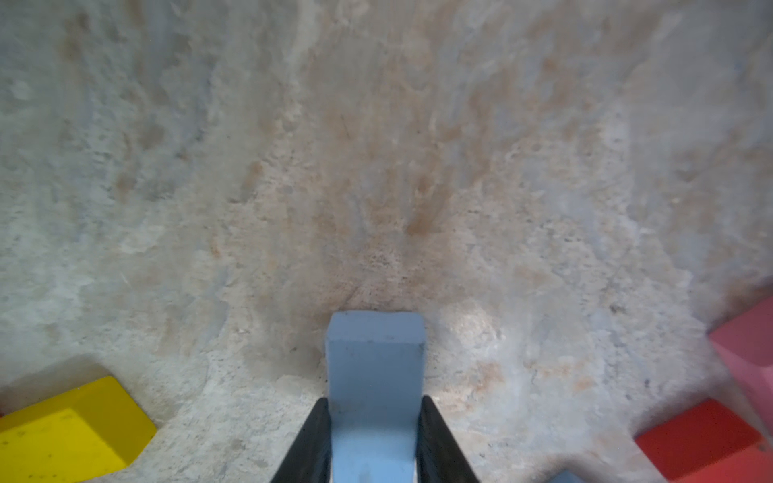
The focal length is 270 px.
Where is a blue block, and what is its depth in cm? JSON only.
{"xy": [374, 344], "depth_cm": 7.7}
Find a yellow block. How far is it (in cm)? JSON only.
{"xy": [73, 438], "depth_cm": 9.2}
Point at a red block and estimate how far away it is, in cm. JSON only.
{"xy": [680, 448], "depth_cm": 9.2}
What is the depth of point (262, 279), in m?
0.083
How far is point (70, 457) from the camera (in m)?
0.095
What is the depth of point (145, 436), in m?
0.103
